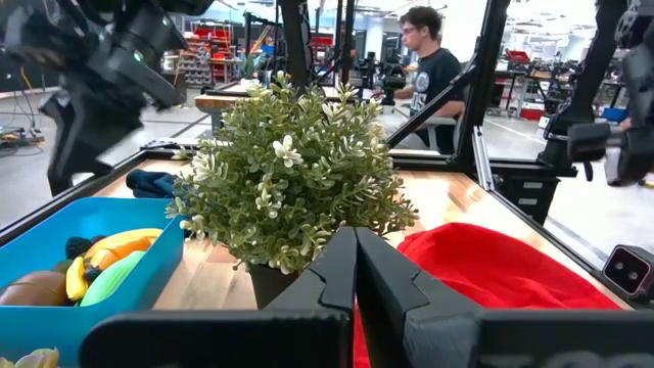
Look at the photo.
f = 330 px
Q: Which lies at the greater depth: point (552, 281) or point (565, 167)?
A) point (565, 167)
B) point (552, 281)
A: A) point (565, 167)
Q: Distance, the banana near (110, 243) to point (499, 233)?
A) 18.1 inches
B) 29.6 inches
A: A) 18.1 inches
Q: What is the distance between the camera and the banana near (110, 243)?
A) 29.0 inches
B) 14.0 inches
A: B) 14.0 inches
